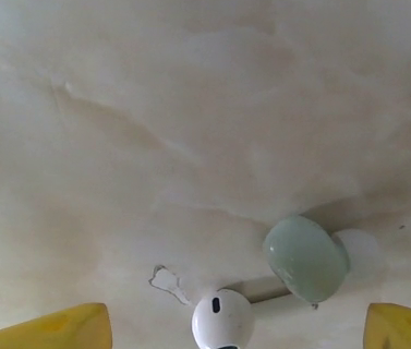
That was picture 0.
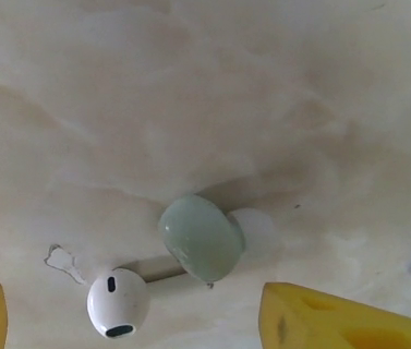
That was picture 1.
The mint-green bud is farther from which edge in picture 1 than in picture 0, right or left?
Right
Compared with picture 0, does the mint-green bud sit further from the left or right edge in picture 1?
Right
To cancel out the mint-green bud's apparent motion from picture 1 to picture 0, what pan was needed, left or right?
Right
